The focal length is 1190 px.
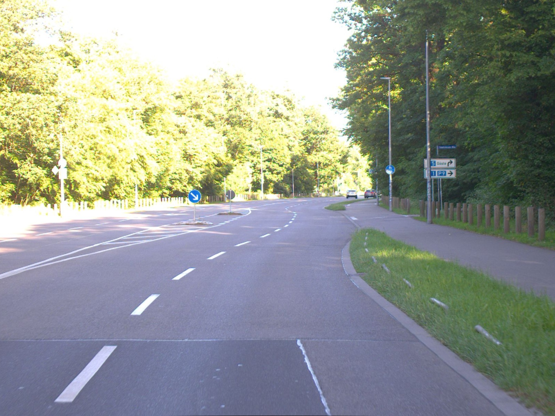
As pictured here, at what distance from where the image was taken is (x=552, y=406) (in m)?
8.42

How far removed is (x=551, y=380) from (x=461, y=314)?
12.5ft

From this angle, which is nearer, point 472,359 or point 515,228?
point 472,359

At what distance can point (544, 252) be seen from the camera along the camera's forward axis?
26925 millimetres

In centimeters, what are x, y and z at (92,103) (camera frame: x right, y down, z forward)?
(-1156, -650, 7394)

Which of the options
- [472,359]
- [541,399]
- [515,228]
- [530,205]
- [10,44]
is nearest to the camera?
[541,399]

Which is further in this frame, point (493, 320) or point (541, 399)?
point (493, 320)

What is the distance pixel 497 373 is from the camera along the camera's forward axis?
388 inches

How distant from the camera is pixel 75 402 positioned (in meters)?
8.60

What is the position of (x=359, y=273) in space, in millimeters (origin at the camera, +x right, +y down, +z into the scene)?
(1518, 1210, 22087)

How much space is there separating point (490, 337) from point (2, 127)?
59.8m

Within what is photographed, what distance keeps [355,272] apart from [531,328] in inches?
429

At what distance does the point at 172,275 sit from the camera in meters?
21.6

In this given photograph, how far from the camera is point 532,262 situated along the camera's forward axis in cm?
2352

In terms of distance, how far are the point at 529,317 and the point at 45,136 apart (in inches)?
2397

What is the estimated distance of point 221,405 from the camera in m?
8.47

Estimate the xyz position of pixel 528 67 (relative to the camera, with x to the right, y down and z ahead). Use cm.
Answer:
(725, -403, 3435)

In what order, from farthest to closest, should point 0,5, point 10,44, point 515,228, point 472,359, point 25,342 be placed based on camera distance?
point 10,44 → point 0,5 → point 515,228 → point 25,342 → point 472,359

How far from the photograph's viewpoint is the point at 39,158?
235 feet

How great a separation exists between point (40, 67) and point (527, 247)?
5217 centimetres

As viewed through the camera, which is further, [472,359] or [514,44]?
[514,44]

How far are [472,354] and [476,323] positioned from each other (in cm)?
159

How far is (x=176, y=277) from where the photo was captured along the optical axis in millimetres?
20790
